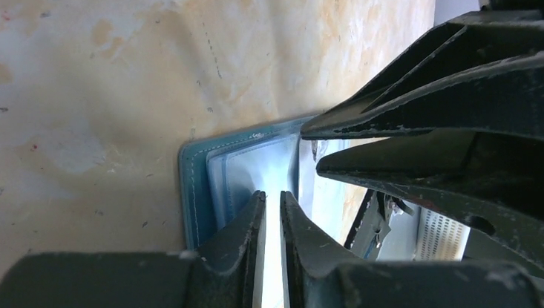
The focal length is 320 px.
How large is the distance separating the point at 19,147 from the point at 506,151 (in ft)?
0.494

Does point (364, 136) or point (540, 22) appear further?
point (364, 136)

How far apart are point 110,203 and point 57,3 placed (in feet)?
0.178

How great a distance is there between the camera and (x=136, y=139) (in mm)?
99

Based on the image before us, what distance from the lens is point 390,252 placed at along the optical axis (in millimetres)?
533

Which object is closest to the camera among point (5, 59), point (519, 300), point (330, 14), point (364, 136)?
point (519, 300)

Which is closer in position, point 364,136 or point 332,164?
point 364,136

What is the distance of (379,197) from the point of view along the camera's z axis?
39.0cm

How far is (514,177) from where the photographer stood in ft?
0.342

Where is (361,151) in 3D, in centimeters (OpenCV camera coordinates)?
(4.4, -0.1, 15.8)

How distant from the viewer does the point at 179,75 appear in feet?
0.356

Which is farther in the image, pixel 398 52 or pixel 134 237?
pixel 398 52

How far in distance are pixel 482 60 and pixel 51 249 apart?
0.150 m

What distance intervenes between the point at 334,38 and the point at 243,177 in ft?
0.396

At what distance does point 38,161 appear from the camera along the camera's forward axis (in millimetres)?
77

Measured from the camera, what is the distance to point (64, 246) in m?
0.085

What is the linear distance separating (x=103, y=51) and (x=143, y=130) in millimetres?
25

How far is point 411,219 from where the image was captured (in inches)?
27.35

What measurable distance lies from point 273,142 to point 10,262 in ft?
0.438

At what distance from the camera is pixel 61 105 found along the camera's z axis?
79 mm

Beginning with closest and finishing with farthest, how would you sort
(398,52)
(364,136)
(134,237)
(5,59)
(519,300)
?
(519,300)
(5,59)
(134,237)
(364,136)
(398,52)

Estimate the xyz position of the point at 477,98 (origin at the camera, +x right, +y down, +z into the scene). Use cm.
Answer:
(5.6, -1.5, 8.6)

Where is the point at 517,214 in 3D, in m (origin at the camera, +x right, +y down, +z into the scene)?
(0.073, 0.018, 0.094)
